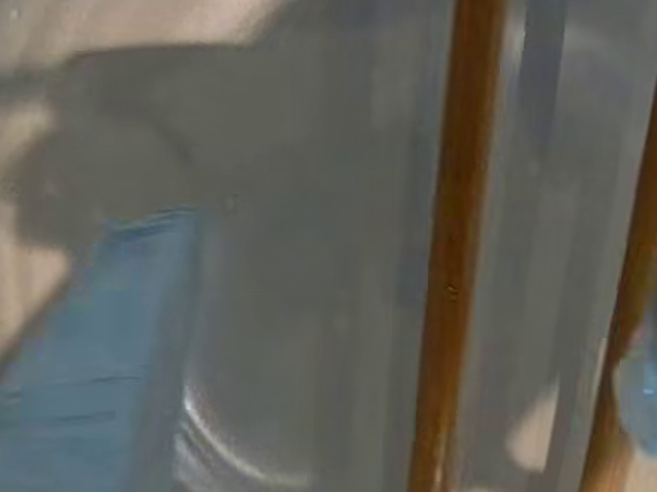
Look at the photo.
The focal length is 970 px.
Estimate the camera's range to the spot at (449, 62).
A. 35 centimetres
B. 17 centimetres
C. 154 centimetres
D. 74 centimetres
Answer: B.
Range to the spot at (418, 316)?
A. 60 centimetres
B. 19 centimetres
C. 41 centimetres
D. 28 centimetres
Answer: B.
I'd like the distance from the camera to the spot at (409, 419).
A. 4 centimetres
B. 9 centimetres
C. 2 centimetres
D. 20 centimetres
Answer: D.
Let me know the depth of the spot at (425, 382).
A. 26 centimetres
B. 19 centimetres
Answer: B.
How far are the spot at (449, 62) and the spot at (259, 389) from each other?
A. 7 centimetres
B. 4 centimetres
Answer: A.
Please determine how far apart the spot at (645, 118) and the spot at (418, 316) are.
A. 15 centimetres
B. 6 centimetres
C. 9 centimetres
D. 23 centimetres
Answer: B.
